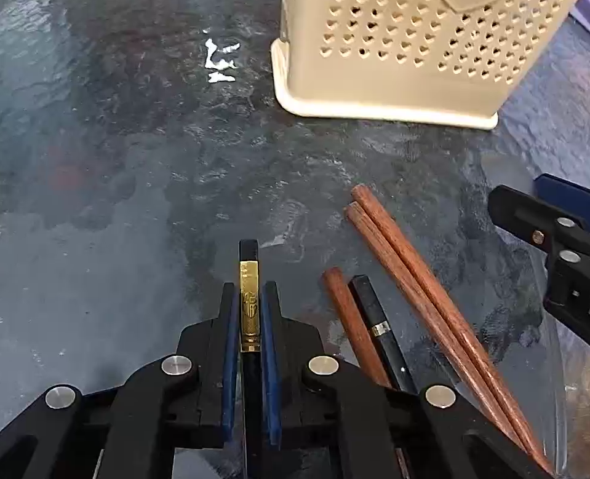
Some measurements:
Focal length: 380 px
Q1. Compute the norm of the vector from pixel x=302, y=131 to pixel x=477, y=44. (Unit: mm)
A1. 94 millimeters.

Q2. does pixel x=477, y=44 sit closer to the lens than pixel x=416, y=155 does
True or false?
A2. True.

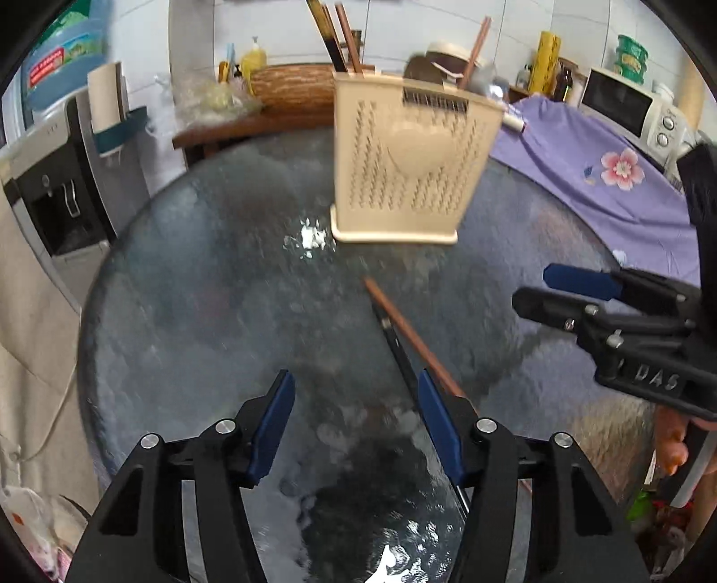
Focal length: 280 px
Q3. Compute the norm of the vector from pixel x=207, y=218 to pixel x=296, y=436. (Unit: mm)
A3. 267 millimeters.

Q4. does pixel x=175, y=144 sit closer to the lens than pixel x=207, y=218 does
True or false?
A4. False.

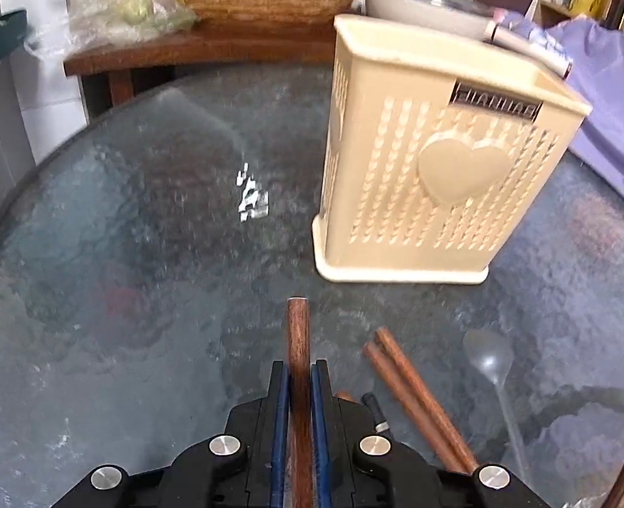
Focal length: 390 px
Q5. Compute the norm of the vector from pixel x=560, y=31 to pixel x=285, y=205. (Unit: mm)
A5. 1110 millimeters.

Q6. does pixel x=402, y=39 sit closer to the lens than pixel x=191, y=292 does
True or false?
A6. True.

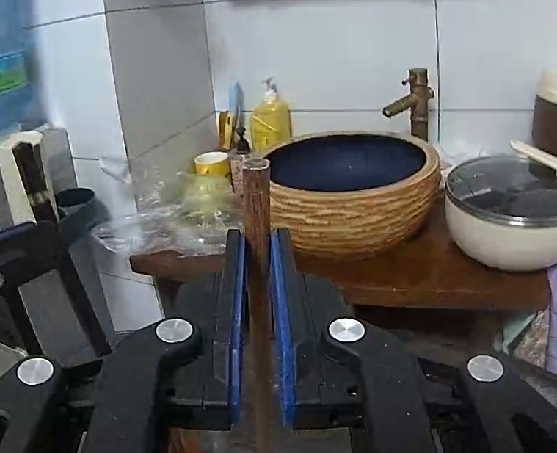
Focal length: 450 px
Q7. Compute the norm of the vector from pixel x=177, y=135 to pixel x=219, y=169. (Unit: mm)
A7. 128 millimeters.

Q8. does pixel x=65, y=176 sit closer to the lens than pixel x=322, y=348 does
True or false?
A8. False.

